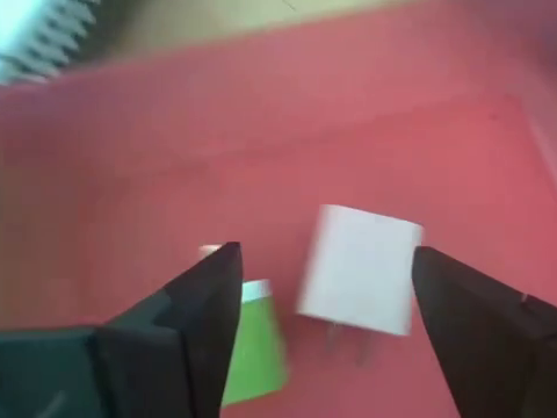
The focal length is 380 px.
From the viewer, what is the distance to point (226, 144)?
0.177 m

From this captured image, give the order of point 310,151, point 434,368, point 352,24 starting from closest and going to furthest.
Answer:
1. point 352,24
2. point 434,368
3. point 310,151

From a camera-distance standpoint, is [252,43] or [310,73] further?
[310,73]

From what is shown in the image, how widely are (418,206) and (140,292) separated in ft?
0.416

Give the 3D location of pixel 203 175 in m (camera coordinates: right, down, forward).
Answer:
(-0.034, -0.015, 0.174)

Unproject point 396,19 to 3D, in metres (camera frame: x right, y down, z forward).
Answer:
(0.042, -0.068, 0.132)

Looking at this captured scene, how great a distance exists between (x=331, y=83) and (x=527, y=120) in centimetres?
10.1

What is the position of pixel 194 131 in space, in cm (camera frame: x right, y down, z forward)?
(-3.6, -3.4, 16.6)

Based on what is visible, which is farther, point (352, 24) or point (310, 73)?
point (310, 73)

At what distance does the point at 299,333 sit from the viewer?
0.157 meters

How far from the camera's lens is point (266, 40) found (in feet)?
0.427

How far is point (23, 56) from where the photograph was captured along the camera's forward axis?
0.172 metres

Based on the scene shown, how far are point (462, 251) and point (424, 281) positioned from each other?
90 millimetres

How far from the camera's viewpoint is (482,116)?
17.7 centimetres

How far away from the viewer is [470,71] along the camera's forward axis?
0.177 metres

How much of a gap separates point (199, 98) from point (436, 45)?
101 millimetres

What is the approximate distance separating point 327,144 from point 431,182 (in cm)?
5.1

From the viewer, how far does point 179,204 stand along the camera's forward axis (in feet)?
0.559

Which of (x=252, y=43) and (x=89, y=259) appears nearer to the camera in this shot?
(x=252, y=43)

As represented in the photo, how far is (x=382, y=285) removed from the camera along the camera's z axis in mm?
136

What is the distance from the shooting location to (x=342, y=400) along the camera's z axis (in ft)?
0.493

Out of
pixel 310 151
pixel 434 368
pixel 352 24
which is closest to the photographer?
pixel 352 24

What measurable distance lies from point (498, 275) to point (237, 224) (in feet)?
0.385
